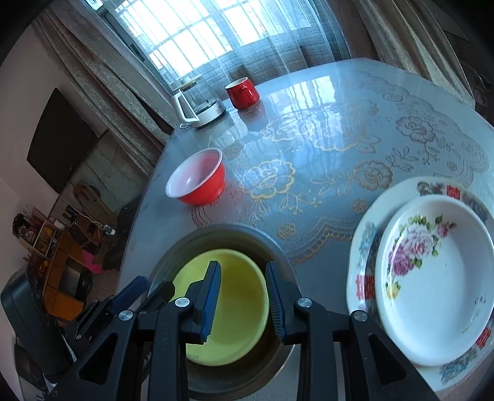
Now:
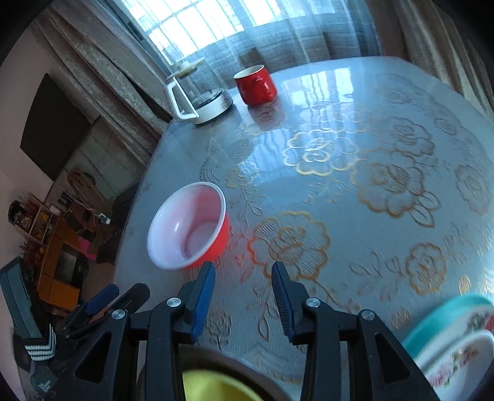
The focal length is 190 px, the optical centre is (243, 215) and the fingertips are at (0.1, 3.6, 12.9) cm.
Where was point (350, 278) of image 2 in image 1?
[312, 187]
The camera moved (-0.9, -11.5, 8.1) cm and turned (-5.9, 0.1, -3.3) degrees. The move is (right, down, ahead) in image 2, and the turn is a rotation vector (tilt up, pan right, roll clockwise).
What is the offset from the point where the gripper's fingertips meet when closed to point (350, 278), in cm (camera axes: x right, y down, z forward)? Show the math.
Same point in image 1: (312, 187)
Lens distortion: too large to triangulate
Depth ≈ 15.4 cm
Right of the camera ≈ 10.3 cm
Down from the camera ≈ 6.1 cm
Offset = (right, down, depth) - fingertips = (10.3, 6.1, 15.4) - (0.1, 3.6, 12.9) = (10.2, 2.5, 2.5) cm
If I closed now, would that point be between the fingertips? no
